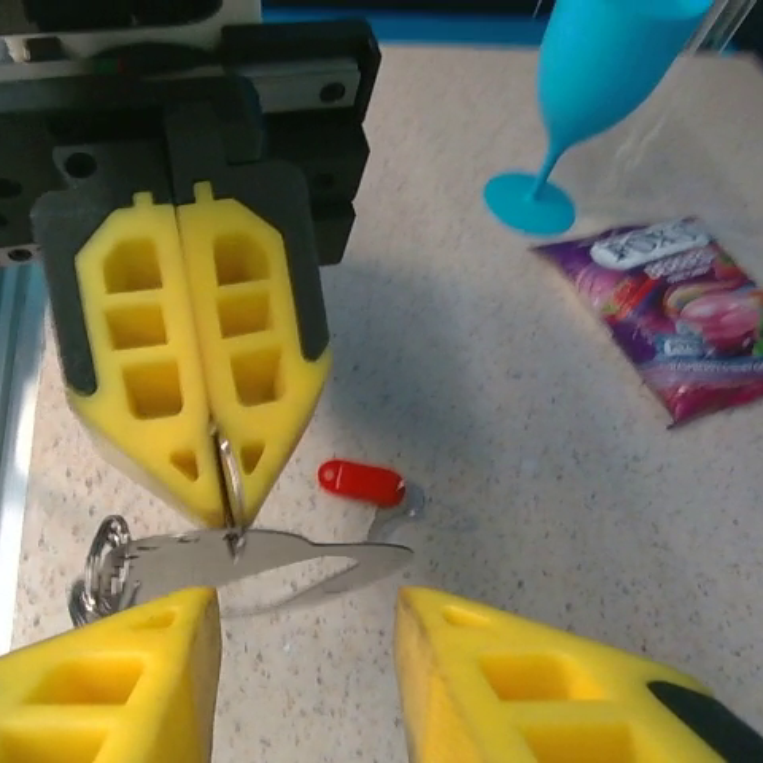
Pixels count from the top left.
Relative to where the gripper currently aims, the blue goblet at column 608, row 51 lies 17.6 centimeters right and 8.9 centimeters up.
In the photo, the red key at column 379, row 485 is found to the right of the gripper.
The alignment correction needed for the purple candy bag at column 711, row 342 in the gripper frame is 26.2 centimeters right and 7.7 centimeters down.
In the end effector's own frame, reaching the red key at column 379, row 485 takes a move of 4.2 centimeters right, 12.7 centimeters down and 21.5 centimeters forward.
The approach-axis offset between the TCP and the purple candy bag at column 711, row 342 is 30.0 centimeters.
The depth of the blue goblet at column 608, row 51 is 35.5 centimeters.
